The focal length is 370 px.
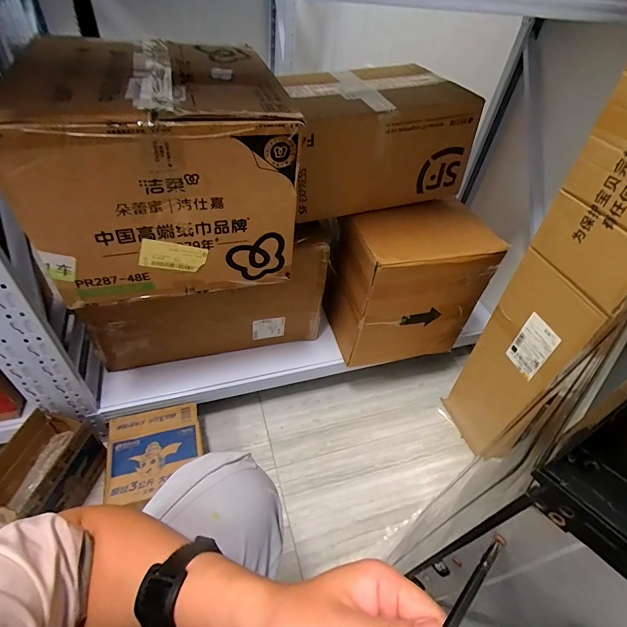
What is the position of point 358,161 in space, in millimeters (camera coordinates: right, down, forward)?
(92, -310, 739)

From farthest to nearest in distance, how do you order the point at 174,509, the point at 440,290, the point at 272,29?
the point at 272,29, the point at 440,290, the point at 174,509

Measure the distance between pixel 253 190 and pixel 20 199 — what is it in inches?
13.36

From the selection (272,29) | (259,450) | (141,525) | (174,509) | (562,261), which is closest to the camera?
(141,525)

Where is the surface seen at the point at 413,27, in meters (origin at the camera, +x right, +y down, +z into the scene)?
(0.436, -1.236, 1.562)

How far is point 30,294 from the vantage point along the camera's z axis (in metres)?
0.647

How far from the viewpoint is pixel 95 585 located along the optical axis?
0.298 meters

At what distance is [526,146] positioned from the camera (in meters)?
1.025

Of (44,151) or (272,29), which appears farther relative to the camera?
(272,29)

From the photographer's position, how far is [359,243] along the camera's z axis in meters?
0.770

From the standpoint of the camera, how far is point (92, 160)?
48.1cm

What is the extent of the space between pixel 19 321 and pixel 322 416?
71.2 cm

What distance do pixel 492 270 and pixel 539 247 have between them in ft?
0.477

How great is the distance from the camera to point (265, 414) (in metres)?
0.999

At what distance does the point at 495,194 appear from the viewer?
3.747 ft

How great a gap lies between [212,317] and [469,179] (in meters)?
0.923

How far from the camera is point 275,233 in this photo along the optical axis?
619 mm

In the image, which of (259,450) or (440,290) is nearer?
(440,290)

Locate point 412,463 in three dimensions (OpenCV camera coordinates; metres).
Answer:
(0.257, 0.387, 0.950)

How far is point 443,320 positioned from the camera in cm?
90.2

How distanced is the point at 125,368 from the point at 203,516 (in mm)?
637

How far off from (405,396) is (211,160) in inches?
33.57
